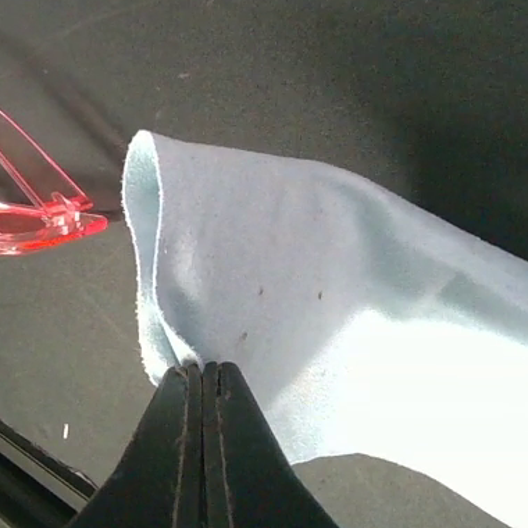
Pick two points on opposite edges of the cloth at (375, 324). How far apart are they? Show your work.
True span ≈ 6.6 cm
Edges: (336, 455), (412, 205)
Span in pixels = √((412 − 336)² + (455 − 205)²) = 261 px
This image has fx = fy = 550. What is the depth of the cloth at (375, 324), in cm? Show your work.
Distance from the camera = focal length × true span ÷ span in pixels = 550 × 6.6 ÷ 261 = 13.9 cm
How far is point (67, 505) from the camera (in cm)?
22.0
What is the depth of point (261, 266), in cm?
11.3
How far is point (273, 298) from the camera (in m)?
0.114
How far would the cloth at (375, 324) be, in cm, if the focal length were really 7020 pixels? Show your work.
Distance from the camera = focal length × true span ÷ span in pixels = 7020 × 6.6 ÷ 261 = 177.5 cm
